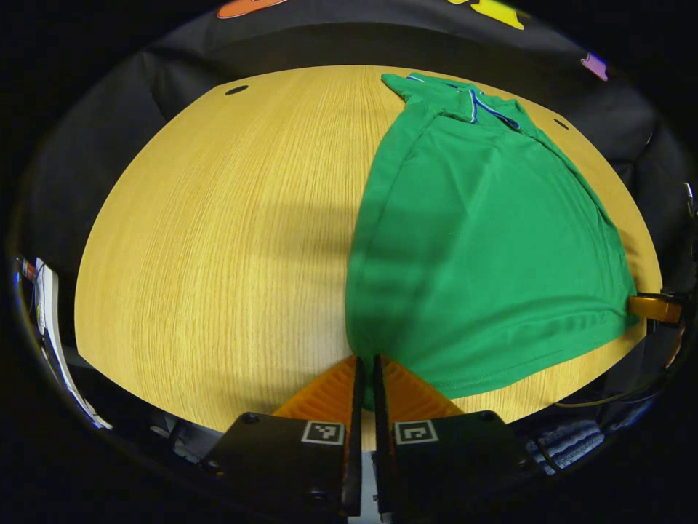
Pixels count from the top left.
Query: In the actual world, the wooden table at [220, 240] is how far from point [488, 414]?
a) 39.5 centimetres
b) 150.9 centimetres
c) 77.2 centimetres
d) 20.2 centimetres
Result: d
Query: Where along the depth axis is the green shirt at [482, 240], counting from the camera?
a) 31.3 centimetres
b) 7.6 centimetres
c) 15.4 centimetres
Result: c
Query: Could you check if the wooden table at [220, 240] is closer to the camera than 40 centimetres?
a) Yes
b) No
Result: a
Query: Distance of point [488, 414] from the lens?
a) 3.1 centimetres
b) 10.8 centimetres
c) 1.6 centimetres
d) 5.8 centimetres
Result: d
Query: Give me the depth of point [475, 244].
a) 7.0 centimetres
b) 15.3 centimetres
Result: b
